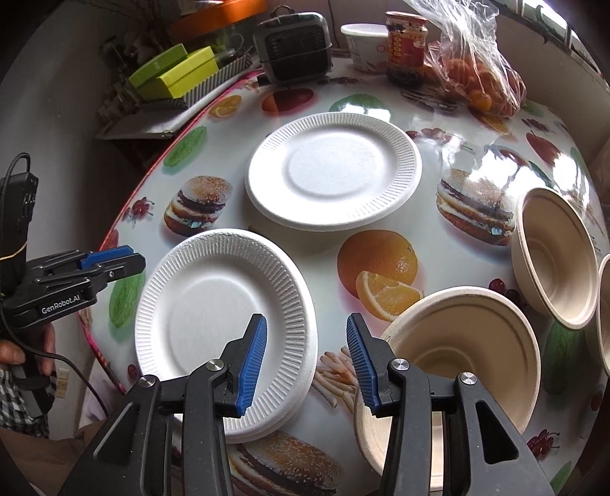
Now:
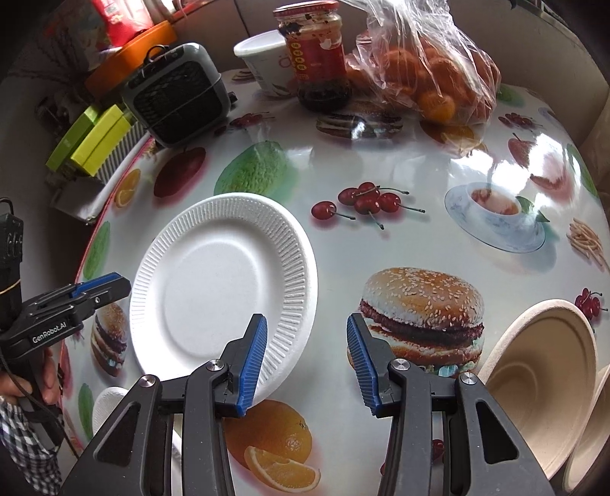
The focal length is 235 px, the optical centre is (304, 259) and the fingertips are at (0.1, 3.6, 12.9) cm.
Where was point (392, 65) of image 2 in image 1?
[454, 68]
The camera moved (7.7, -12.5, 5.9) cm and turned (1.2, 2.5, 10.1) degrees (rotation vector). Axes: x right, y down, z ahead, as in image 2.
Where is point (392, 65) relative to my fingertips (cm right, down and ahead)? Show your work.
Match in image 1: (454, 68)
Lens distortion: too large to triangulate
Depth: about 17.5 cm
Right of the camera: about 9.5 cm
Down from the camera: about -20.8 cm
Offset = (right, down, depth) - fingertips = (9.5, -20.8, 17.5) - (0.1, 3.6, 12.9) = (9.4, -24.4, 4.6) cm
Would the fingertips close on that exact spot? no
